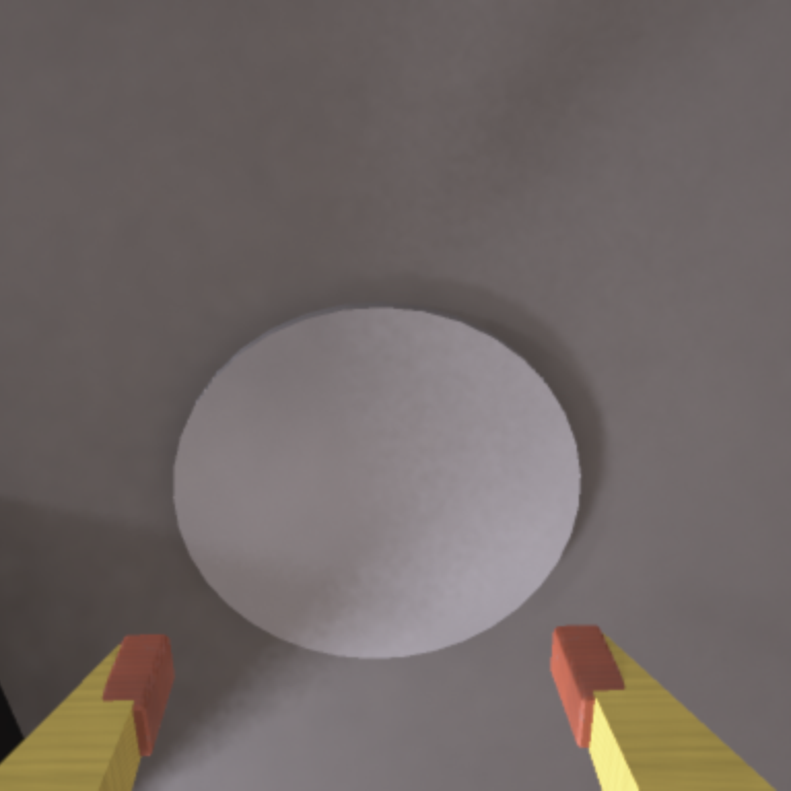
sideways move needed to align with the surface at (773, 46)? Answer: Right: 7.7 cm
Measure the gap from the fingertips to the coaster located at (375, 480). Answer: Approximately 4.6 cm
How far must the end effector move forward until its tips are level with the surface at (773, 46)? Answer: Approximately 4.3 cm
